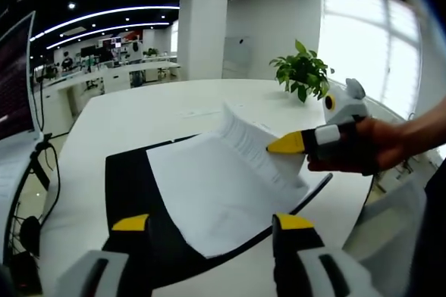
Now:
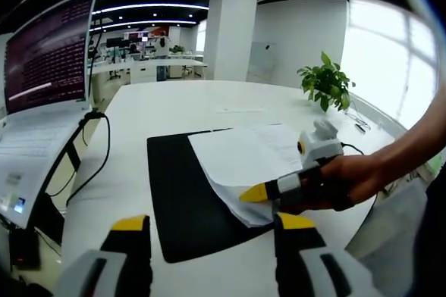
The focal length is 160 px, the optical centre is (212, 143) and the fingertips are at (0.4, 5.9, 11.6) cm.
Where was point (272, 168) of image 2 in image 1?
[239, 177]
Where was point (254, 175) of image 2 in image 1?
[217, 190]
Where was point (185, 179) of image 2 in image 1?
[140, 203]
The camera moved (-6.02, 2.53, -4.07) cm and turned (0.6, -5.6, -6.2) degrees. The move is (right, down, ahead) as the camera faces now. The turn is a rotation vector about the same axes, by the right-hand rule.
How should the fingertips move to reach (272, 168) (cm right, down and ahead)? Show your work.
Same point in image 1: (239, 177)
Lens distortion: too large to triangulate
Depth ≈ 34.0 cm
Right of the camera ≈ 13.7 cm
Down from the camera ≈ 5.6 cm
From the fingertips = (right, down, depth) - fingertips = (13.7, 5.6, 34.0) - (0.4, 5.9, 11.6) = (13.3, -0.3, 22.4) cm
Between the fingers? no
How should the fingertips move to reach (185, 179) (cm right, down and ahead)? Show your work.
Same point in image 1: (140, 203)
Lens distortion: too large to triangulate
Depth ≈ 30.1 cm
Right of the camera ≈ -5.1 cm
Down from the camera ≈ 7.0 cm
From the fingertips = (right, down, depth) - fingertips = (-5.1, 7.0, 30.1) - (0.4, 5.9, 11.6) = (-5.5, 1.1, 18.5) cm
Between the fingers? no
